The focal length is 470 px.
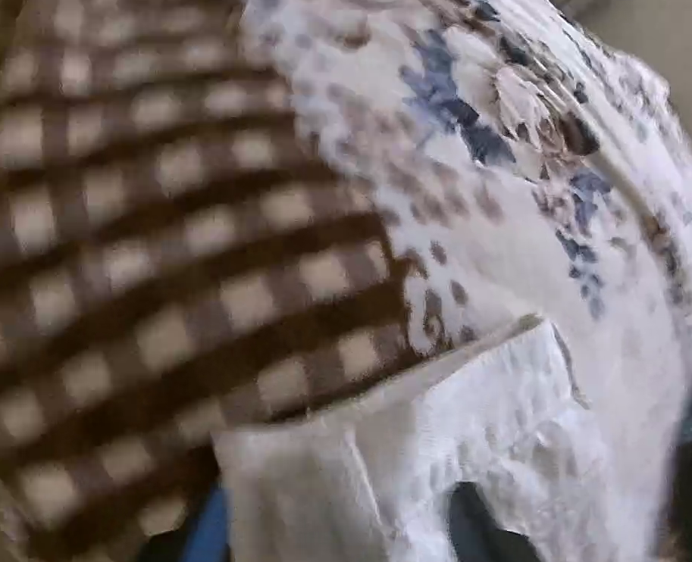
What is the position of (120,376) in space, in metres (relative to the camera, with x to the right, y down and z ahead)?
(-0.075, 0.029, 0.139)

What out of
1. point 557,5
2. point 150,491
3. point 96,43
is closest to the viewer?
point 150,491

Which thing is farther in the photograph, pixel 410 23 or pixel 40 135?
pixel 410 23

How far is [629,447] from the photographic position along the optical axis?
29.3cm

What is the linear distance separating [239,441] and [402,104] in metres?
0.225

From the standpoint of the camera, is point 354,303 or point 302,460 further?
point 354,303

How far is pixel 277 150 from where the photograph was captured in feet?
0.672

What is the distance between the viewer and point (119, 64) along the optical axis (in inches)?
7.03

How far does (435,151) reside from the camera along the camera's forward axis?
0.901ft

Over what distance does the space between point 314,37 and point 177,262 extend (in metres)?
0.178

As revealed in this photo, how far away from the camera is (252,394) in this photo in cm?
15.6

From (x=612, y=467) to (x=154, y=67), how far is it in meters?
0.362

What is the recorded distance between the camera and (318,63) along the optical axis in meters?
0.250

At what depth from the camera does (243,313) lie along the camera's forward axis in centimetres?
16.7

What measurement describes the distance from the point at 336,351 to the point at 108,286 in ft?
0.292

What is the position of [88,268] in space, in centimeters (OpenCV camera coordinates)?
(-8.9, -0.8, 14.6)

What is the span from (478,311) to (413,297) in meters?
0.042

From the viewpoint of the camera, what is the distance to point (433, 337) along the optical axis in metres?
0.211

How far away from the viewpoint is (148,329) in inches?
5.85

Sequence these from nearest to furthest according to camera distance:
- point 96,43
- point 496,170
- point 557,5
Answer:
point 96,43 → point 496,170 → point 557,5

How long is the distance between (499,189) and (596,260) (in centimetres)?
13.6

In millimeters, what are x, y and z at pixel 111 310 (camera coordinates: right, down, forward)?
(-80, 8, 145)

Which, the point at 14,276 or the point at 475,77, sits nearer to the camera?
the point at 14,276
